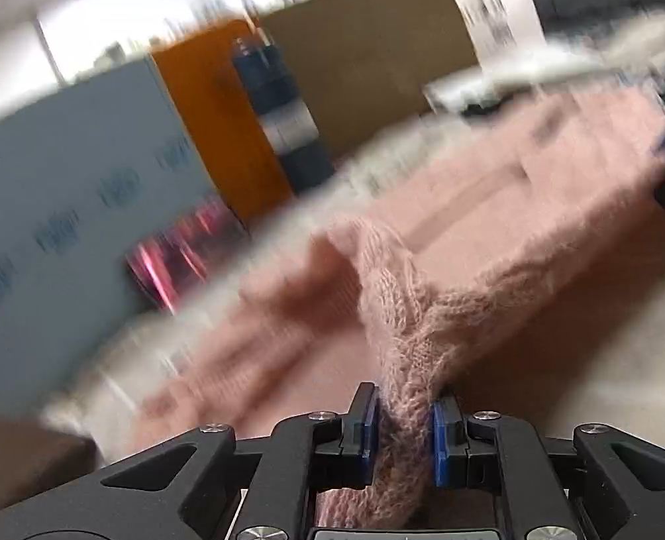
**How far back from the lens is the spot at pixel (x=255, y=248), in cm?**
54.9 cm

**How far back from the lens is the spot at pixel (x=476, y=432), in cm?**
10.0 cm

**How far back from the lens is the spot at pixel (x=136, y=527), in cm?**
6.2 cm

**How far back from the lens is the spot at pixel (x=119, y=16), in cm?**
372.8 cm

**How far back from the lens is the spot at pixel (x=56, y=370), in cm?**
41.5 cm

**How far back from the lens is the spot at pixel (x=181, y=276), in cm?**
51.7 cm

